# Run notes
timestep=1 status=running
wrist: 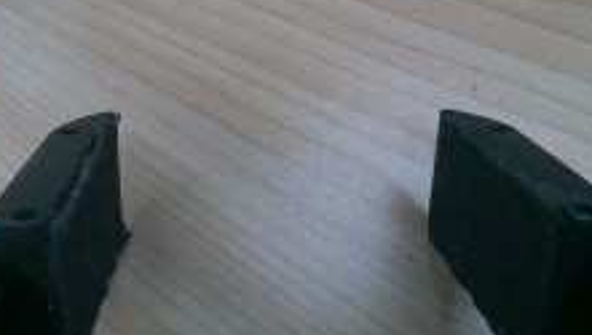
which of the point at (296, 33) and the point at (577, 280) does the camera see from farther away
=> the point at (296, 33)
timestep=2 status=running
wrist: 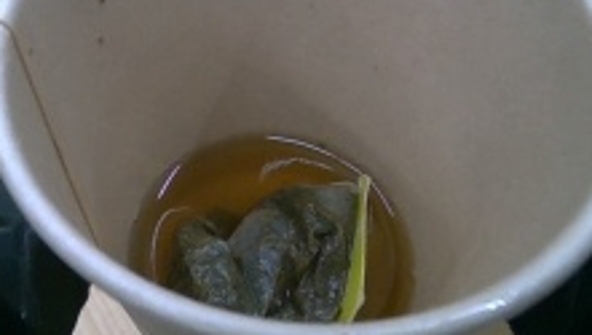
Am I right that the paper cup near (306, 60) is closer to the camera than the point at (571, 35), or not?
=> no
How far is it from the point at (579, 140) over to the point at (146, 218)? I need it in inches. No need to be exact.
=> ~4 in
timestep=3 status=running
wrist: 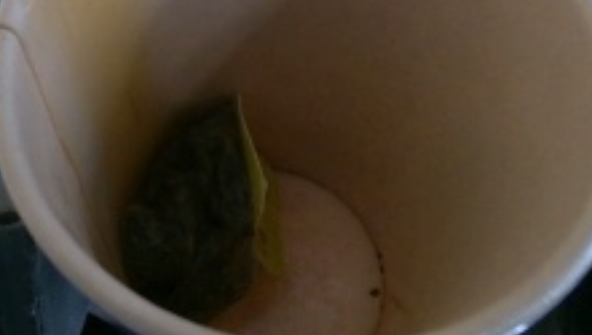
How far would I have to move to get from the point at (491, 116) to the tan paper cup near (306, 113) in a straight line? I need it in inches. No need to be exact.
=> ~2 in
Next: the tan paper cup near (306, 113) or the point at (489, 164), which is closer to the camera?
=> the point at (489, 164)
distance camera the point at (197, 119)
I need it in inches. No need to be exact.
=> ~5 in
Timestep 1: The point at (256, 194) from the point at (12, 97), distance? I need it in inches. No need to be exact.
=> ~2 in
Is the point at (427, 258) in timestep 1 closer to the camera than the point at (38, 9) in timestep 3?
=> no
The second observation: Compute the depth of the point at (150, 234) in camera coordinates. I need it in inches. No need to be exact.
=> ~5 in
